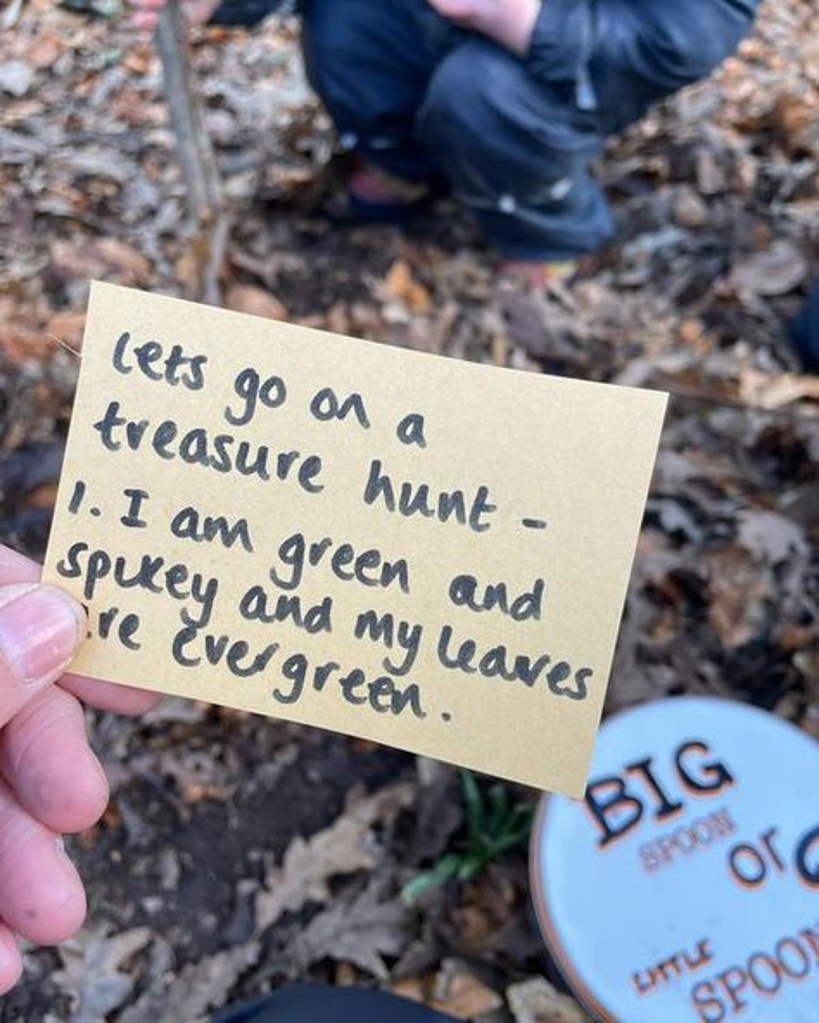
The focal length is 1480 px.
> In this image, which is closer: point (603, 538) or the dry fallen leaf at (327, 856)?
Point (603, 538).
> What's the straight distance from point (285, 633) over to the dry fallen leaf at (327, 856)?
About 0.202 meters.
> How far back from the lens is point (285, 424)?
About 0.523 meters.
